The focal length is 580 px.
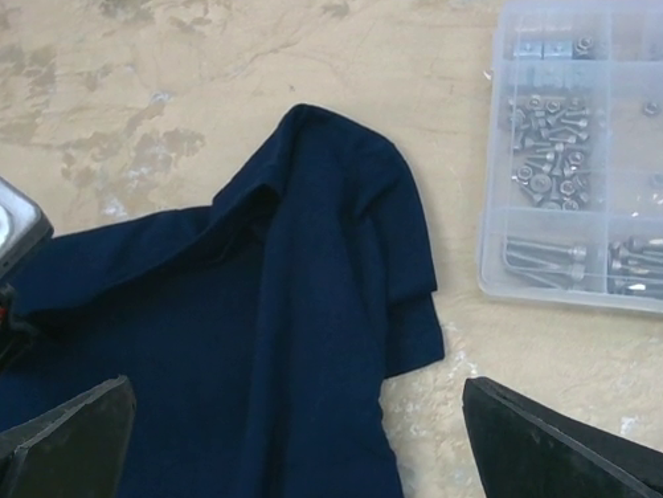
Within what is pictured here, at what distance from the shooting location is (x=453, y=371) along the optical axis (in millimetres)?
355

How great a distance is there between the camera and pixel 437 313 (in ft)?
1.209

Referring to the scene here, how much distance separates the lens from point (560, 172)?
14.78 inches

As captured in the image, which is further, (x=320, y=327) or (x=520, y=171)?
(x=520, y=171)

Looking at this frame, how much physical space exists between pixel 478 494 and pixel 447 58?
297mm

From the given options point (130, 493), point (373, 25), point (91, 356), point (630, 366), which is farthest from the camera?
point (373, 25)

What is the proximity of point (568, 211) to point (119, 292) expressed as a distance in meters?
0.311

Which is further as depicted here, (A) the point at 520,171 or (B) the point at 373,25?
(B) the point at 373,25

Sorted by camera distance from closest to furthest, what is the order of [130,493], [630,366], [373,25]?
1. [630,366]
2. [130,493]
3. [373,25]

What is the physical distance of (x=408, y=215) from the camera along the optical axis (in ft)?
1.271

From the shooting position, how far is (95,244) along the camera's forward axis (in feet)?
1.419

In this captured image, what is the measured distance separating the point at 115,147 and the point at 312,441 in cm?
28.5

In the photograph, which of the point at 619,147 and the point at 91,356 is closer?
the point at 619,147

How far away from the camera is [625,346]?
340mm

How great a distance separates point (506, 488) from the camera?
0.383 ft

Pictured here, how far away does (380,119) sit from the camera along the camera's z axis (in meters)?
0.423

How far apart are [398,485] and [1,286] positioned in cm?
23.7

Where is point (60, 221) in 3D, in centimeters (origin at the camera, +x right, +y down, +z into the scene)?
(-21.7, -2.2, 44.9)

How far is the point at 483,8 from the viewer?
43.7 cm

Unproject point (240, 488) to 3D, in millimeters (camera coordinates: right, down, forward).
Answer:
(-54, 141, 335)

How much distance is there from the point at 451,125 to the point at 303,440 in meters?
0.236

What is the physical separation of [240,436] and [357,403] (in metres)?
0.085

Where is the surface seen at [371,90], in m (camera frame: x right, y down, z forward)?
(0.029, -0.118, 0.432)
